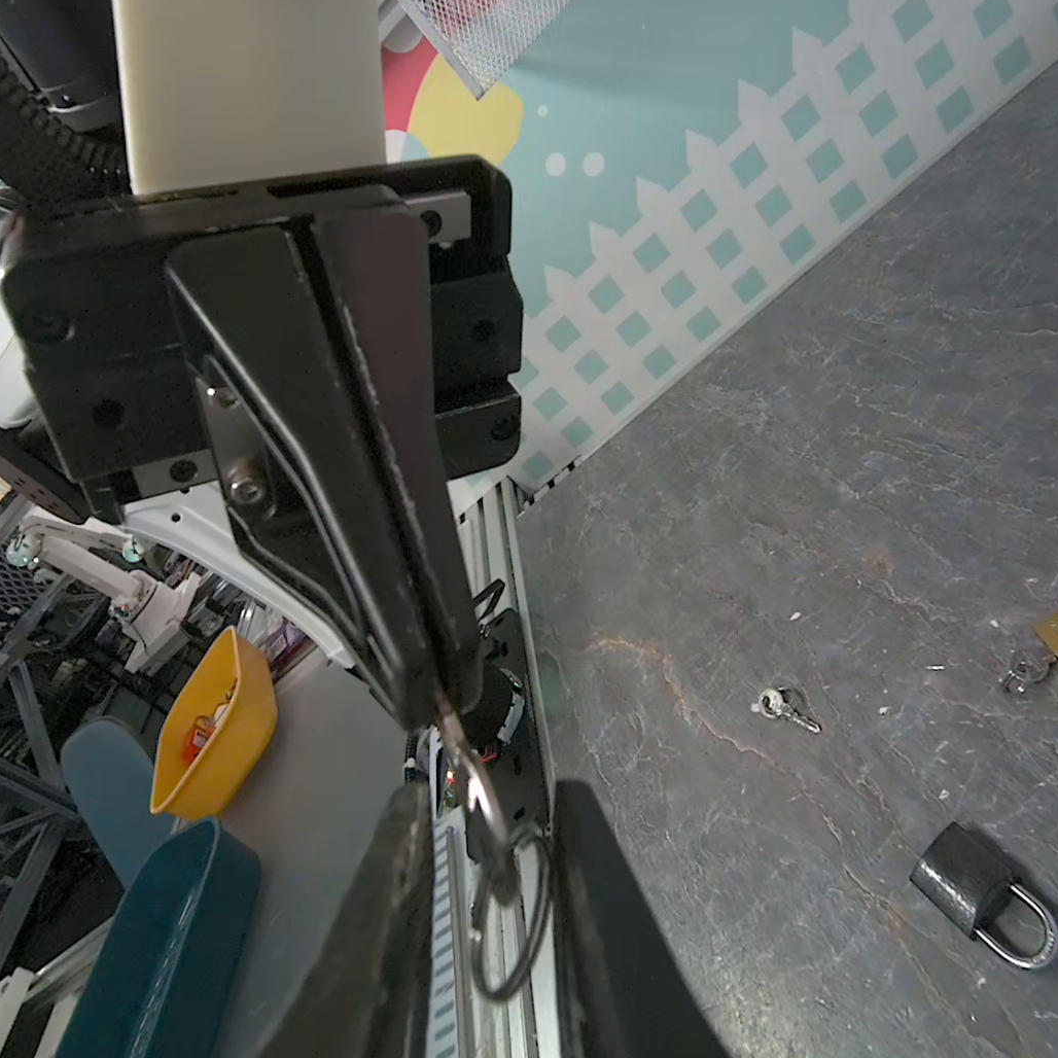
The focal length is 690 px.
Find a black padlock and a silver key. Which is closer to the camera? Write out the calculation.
Black padlock: pixel (965, 879), depth ~ 28.9 cm
Silver key: pixel (780, 699), depth ~ 40.8 cm
Compare the depths: 28.9 < 40.8
Closer: black padlock
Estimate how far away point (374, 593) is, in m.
0.09
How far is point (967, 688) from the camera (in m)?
0.34
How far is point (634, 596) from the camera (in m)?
0.55
